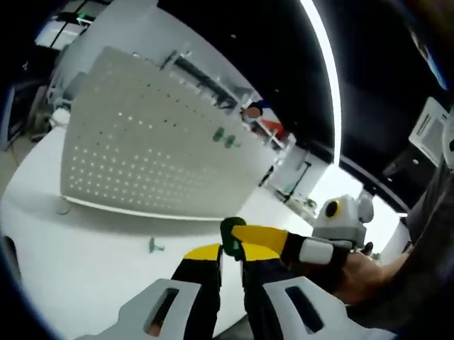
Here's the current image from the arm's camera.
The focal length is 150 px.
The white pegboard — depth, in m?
about 0.291 meters
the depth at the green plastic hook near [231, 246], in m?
about 0.119 meters
